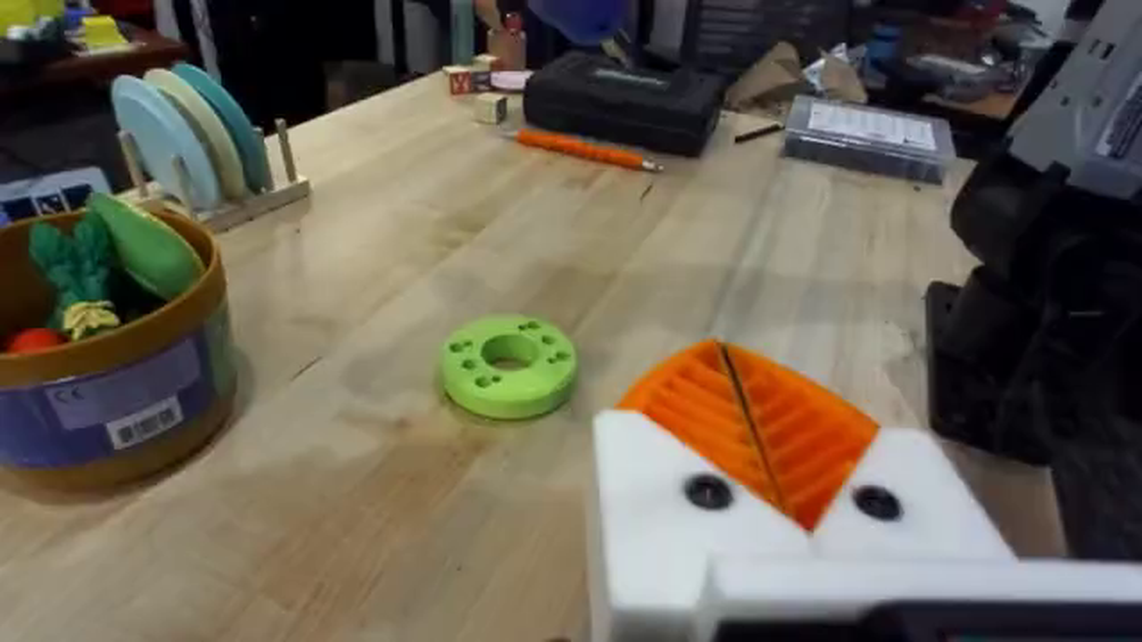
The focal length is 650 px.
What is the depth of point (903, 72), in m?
1.39
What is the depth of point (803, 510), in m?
0.12
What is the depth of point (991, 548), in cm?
10.3
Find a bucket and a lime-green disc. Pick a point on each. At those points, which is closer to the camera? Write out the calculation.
Bucket: at (116, 400), depth ~ 30.1 cm
Lime-green disc: at (509, 359), depth ~ 44.0 cm
Compare the depths: 30.1 < 44.0
Closer: bucket
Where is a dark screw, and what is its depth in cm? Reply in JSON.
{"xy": [707, 491], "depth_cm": 11.5}
